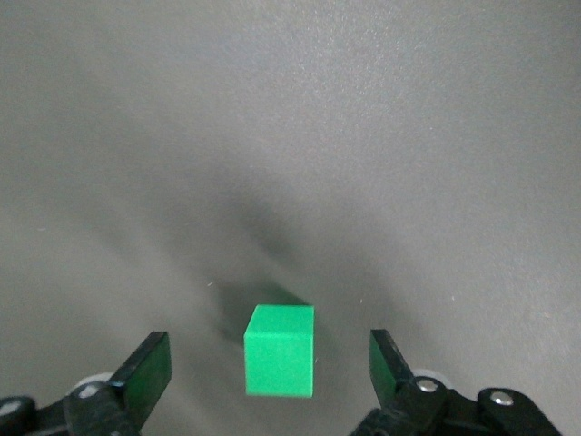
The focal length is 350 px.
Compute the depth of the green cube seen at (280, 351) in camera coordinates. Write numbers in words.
Eighteen centimetres
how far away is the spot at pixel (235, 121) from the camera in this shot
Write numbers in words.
Nineteen centimetres
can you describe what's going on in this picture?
a small green cube sits on a plain grey surface, with soft shadows behind it. two black gripper fingers reach in from the bottom corners, one on each side of the cube. nothing else is lying around.
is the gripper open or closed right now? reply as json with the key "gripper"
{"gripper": "open"}
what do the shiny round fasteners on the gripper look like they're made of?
they look like they're made of metal.
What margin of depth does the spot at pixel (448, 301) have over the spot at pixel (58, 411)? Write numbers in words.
Ten centimetres
